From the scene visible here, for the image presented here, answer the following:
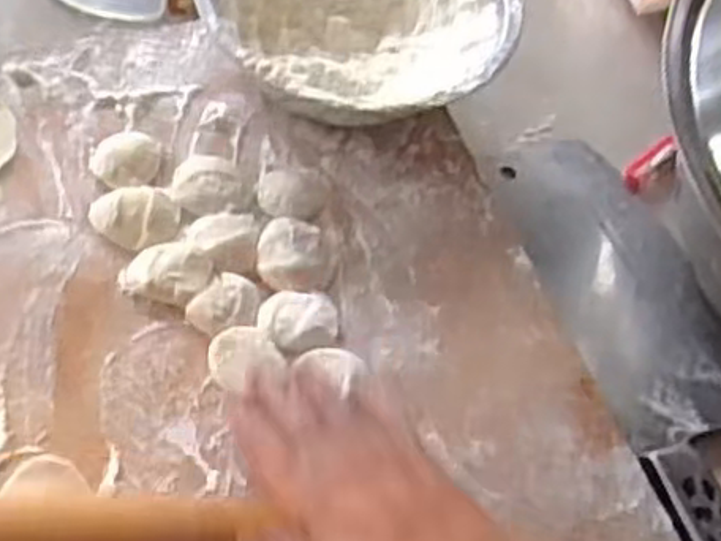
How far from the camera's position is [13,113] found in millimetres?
496

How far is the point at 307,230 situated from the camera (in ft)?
1.596

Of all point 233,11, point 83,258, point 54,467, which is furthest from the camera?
point 233,11

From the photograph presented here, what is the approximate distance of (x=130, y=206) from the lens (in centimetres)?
47.1

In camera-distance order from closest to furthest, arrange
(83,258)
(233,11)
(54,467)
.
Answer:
(54,467) < (83,258) < (233,11)

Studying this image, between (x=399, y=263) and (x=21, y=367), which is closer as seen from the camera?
(x=21, y=367)

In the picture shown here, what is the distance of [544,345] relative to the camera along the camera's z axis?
1.601 feet

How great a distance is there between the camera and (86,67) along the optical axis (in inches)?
20.55

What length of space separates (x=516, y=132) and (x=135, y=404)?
274 millimetres

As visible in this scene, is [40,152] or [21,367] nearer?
[21,367]

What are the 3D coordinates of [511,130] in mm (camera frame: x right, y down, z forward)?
(81, -78, 585)

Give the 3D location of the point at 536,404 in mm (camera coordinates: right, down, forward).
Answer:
(77, 61, 475)

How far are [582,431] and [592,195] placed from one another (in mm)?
154

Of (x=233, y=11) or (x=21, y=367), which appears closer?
(x=21, y=367)

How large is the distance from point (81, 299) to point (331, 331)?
0.116 metres

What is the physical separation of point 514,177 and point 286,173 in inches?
5.19

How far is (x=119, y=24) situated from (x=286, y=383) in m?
0.265

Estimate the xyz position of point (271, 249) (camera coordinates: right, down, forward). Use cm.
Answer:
(-4.3, -1.0, 47.6)

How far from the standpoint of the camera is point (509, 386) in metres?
0.476

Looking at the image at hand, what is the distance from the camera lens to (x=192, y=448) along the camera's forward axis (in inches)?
16.76

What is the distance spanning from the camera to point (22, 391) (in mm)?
421

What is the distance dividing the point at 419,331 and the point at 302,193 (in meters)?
0.088

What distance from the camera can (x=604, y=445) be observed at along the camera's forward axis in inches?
18.45
